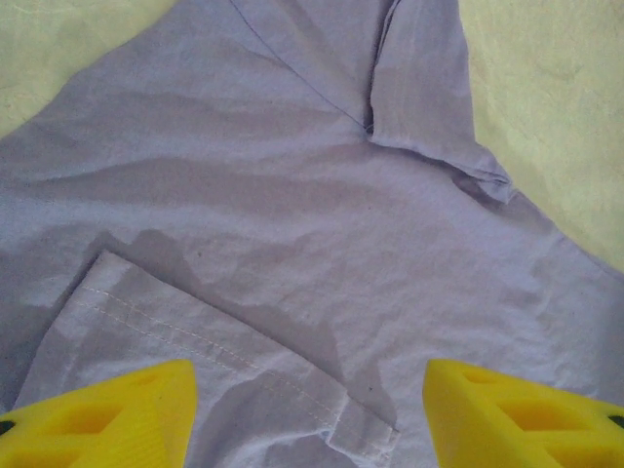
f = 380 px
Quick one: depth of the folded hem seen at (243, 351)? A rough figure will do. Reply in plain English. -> Measured from the camera, the folded hem seen at (243, 351) is 18 centimeters away.
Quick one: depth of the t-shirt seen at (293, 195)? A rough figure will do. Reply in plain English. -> Measured from the camera, the t-shirt seen at (293, 195) is 19 centimeters away.
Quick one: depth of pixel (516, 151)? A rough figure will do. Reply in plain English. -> Measured from the camera, pixel (516, 151) is 28 centimeters away.
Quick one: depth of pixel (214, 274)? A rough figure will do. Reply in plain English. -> Measured from the camera, pixel (214, 274) is 17 centimeters away.
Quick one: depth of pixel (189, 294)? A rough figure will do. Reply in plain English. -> Measured from the camera, pixel (189, 294) is 17 centimeters away.
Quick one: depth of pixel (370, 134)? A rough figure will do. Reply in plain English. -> Measured from the camera, pixel (370, 134) is 21 centimeters away.
